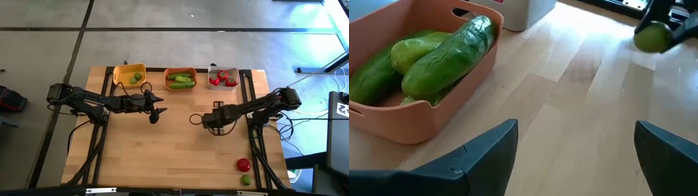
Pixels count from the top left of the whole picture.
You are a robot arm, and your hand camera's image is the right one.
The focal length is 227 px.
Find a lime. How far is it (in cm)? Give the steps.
Location: (653, 36)
Opposite edges: (646, 28), (664, 51)
Size in the image = sqrt((664 - 646)**2 + (51 - 28)**2) = 29 px
Physical size ~ 4.7 cm
Distance from the camera = focal length * physical size / size in the image = 227 * 4.7 / 29 = 36.8 cm
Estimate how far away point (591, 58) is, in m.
0.405
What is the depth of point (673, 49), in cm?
46.6
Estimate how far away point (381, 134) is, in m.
0.232
